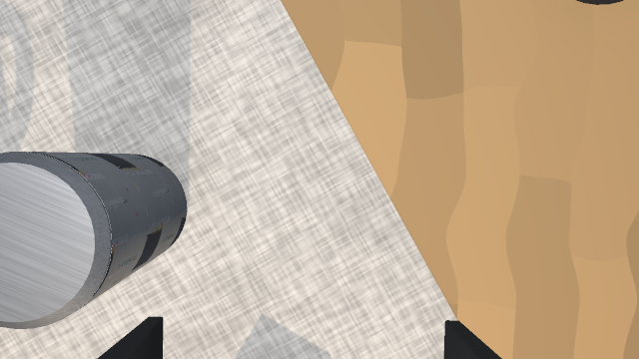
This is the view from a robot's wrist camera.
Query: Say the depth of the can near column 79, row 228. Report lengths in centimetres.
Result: 16.9
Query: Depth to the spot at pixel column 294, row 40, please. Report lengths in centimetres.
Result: 28.9
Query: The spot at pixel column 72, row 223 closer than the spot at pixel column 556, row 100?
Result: yes
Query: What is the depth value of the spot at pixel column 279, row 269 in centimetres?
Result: 29.5
